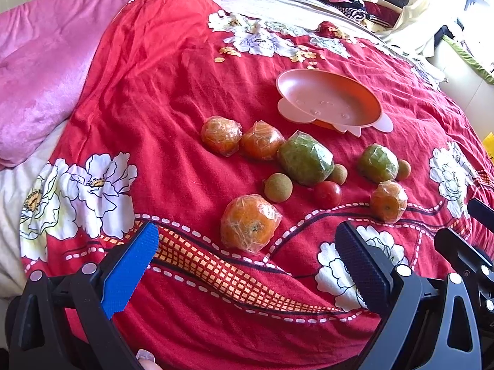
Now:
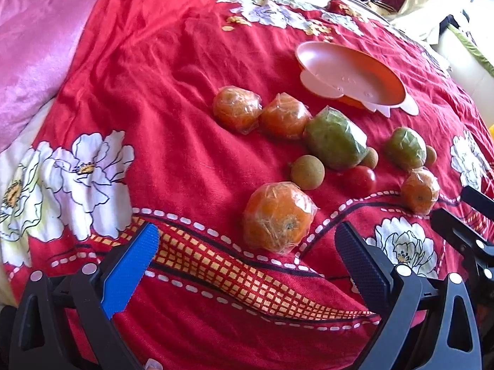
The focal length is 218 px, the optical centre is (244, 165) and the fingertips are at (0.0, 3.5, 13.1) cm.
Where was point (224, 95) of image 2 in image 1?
[209, 124]
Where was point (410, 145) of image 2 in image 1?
[379, 160]
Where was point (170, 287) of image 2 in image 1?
[162, 277]
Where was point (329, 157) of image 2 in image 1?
[298, 174]
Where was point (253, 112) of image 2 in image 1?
[233, 138]
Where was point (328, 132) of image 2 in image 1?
[296, 153]
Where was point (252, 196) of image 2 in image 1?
[227, 205]
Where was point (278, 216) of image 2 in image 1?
[245, 220]
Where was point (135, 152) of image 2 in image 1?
[137, 170]
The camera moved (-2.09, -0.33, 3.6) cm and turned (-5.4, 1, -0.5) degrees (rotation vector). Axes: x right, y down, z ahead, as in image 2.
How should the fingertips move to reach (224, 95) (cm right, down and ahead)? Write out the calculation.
Match in image 1: (209, 124)
Lens distortion: small
Corrected for the turn = (209, 124) rotated by (5.4, -1, 0.5) degrees = (205, 102)
Shift in x = 205 − 224 = -19 px
Pixels from centre = 205 − 244 = -39 px
Depth = (focal length × move right − pixels from centre × move ahead) ÷ shift = (218 × (-2.09) − (-39) × 3.6) ÷ (-19) = (-455.62 − (-140.4)) ÷ (-19) = -315.22 ÷ (-19) = 16.6 cm
Right of the camera ≈ -1.6 cm
Down from the camera ≈ -5.6 cm
Offset = (right, down, depth) − fingertips = (-1.6, -5.6, 16.6) − (0.0, 3.5, 13.1) = (-1.6, -9.1, 3.5) cm
Between the fingers? no
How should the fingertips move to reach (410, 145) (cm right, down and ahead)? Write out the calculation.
Match in image 1: (379, 160)
Lens distortion: too large to triangulate
Depth ≈ 16.9 cm
Right of the camera ≈ 16.4 cm
Down from the camera ≈ -1.9 cm
Offset = (right, down, depth) − fingertips = (16.4, -1.9, 16.9) − (0.0, 3.5, 13.1) = (16.4, -5.4, 3.8) cm
Between the fingers? no
